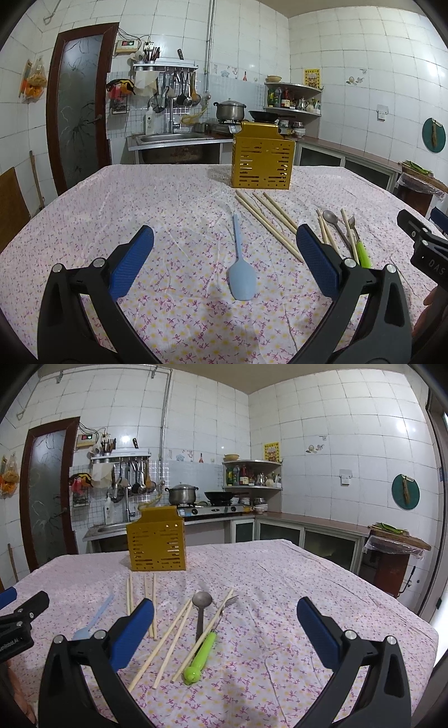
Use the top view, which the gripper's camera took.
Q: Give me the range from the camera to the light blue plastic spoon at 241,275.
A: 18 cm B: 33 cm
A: A
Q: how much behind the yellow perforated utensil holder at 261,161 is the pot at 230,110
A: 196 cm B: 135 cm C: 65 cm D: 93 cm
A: D
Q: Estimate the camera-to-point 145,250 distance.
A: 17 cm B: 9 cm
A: B
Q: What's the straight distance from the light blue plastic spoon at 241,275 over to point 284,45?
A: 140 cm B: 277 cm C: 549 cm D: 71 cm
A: B
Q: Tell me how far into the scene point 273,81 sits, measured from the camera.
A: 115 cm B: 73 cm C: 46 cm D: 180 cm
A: D
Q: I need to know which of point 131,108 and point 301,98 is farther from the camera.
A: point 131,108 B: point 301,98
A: B
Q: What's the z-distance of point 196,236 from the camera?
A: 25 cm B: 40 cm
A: A
